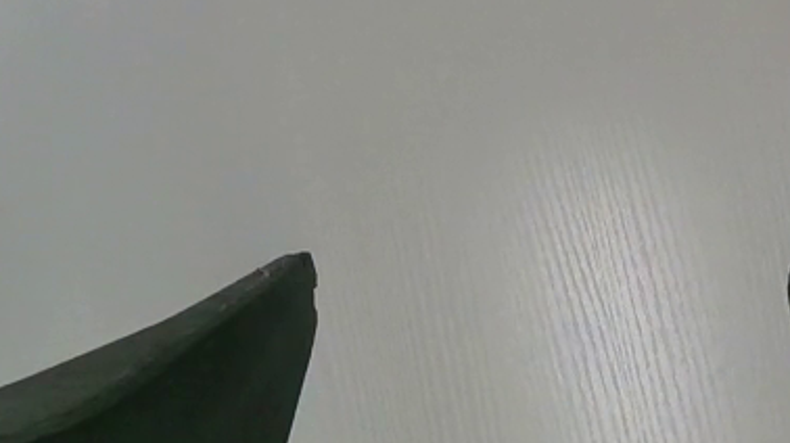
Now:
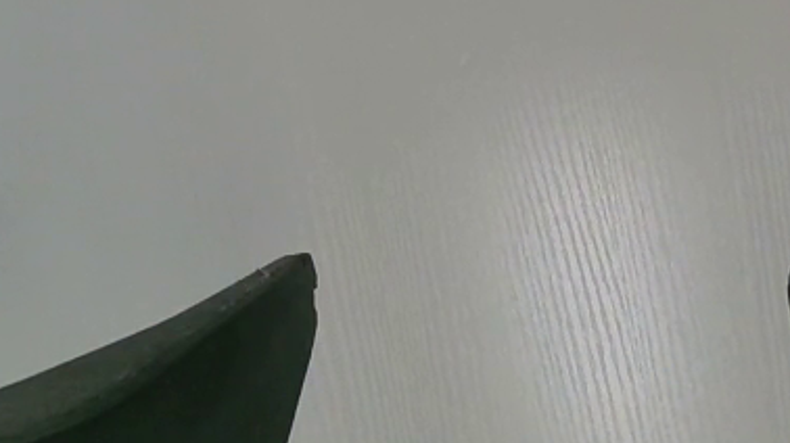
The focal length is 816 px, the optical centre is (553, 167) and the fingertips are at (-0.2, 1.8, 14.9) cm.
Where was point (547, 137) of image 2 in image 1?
[531, 150]
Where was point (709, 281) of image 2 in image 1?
[693, 289]
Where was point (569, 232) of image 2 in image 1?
[550, 242]
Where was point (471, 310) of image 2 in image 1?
[457, 317]
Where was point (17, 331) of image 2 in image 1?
[19, 338]
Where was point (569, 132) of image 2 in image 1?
[549, 146]
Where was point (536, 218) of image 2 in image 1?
[517, 228]
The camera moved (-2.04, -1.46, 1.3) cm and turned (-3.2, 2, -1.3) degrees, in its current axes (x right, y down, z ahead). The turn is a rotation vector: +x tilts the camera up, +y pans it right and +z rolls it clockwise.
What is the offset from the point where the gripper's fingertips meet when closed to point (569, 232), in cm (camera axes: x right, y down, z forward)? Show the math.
Same point in image 1: (550, 242)
Lens distortion: small
Without the rotation = (550, 242) rotated by (3.2, -2, 1.3) degrees = (520, 196)
Parallax in x = 520 - 569 = -49 px
Pixels from centre = 520 - 553 = -33 px
Depth = (focal length * move right - pixels from centre * move ahead) / parallax = (816 * (-2.04) - (-33) * 1.3) / (-49) = (-1664.64 - (-42.9)) / (-49) = -1621.74 / (-49) = 33.1 cm
Right of the camera = (x - centre x) * depth / focal length = (569 - 553) * 33.1 / 816 = 0.6 cm
Down from the camera = (y - centre y) * depth / focal length = (232 - 167) * 33.1 / 816 = 2.6 cm
From the fingertips = (right, down, depth) - fingertips = (0.6, 2.6, 33.1) - (-0.2, 1.8, 14.9) = (0.8, 0.8, 18.2) cm
Between the fingers? no
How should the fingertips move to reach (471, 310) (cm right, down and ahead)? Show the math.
Same point in image 1: (457, 317)
Lens distortion: small
Without the rotation = (457, 317) rotated by (3.2, -2, 1.3) degrees = (426, 268)
Parallax in x = 426 - 471 = -45 px
Pixels from centre = 426 - 553 = -127 px
Depth = (focal length * move right - pixels from centre * move ahead) / parallax = (816 * (-2.04) - (-127) * 1.3) / (-45) = (-1664.64 - (-165.1)) / (-45) = -1499.54 / (-45) = 33.3 cm
Right of the camera = (x - centre x) * depth / focal length = (471 - 553) * 33.3 / 816 = -3.3 cm
Down from the camera = (y - centre y) * depth / focal length = (310 - 167) * 33.3 / 816 = 5.8 cm
From the fingertips = (right, down, depth) - fingertips = (-3.3, 5.8, 33.3) - (-0.2, 1.8, 14.9) = (-3.1, 4.0, 18.4) cm
Between the fingers? no
